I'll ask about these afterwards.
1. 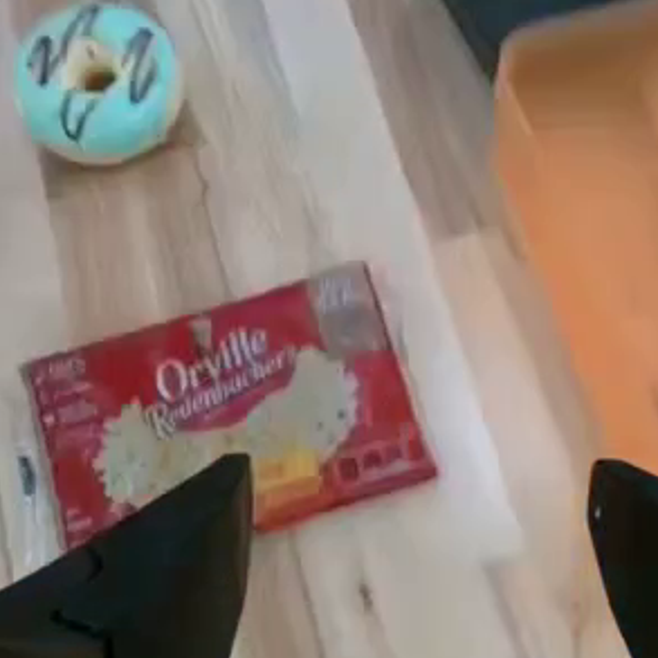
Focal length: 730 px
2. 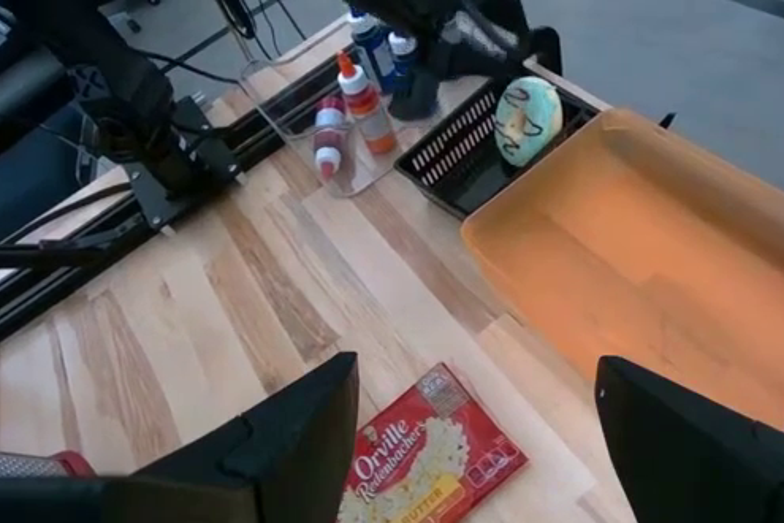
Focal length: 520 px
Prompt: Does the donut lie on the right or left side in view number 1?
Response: left

